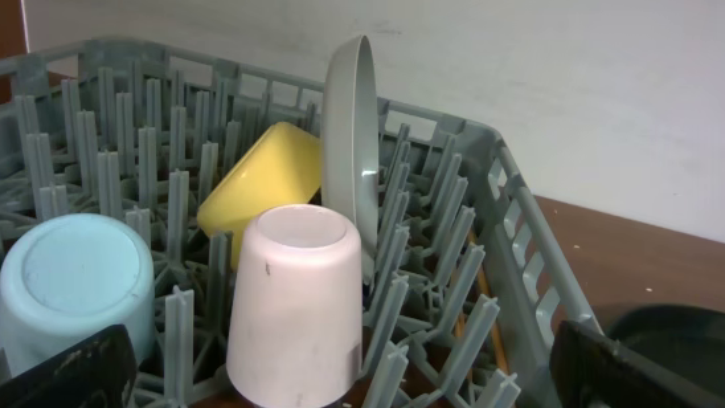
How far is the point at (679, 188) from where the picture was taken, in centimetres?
About 60.6 centimetres
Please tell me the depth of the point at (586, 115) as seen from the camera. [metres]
About 0.570 metres
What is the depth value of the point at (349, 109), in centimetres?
About 24.9 centimetres
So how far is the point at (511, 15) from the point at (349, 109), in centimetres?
About 37.3 centimetres
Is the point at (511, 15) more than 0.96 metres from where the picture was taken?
Nope
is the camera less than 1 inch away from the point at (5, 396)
Nope
